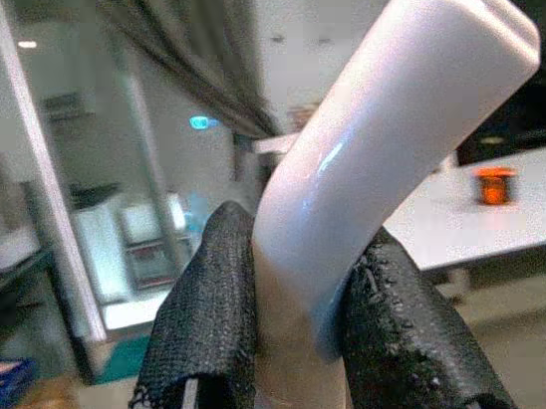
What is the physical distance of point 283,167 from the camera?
0.074 meters

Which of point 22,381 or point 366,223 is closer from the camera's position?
point 366,223

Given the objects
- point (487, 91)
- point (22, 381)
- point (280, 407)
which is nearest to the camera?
point (487, 91)

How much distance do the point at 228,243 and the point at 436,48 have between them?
48 millimetres

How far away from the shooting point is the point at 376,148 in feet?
0.216

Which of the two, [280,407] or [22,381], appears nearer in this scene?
[280,407]

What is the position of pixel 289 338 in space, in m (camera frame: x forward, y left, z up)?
(0.078, -0.003, -0.026)

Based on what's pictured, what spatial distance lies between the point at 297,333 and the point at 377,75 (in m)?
0.048

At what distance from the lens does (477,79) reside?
0.063m

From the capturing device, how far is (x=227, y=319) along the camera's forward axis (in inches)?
2.36

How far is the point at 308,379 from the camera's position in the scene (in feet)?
0.272

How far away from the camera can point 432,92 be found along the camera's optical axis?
63mm

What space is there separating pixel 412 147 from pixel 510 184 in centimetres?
100.0

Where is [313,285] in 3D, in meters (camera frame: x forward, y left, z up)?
(0.072, -0.007, -0.014)

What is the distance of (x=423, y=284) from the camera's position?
69mm

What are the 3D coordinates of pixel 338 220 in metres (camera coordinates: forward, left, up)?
(0.069, -0.011, -0.003)

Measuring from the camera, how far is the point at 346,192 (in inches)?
2.66

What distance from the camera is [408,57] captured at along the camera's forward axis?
0.206ft

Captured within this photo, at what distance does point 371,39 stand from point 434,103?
0.051ft

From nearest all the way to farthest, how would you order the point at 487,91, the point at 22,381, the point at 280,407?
1. the point at 487,91
2. the point at 280,407
3. the point at 22,381

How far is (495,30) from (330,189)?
3.4cm
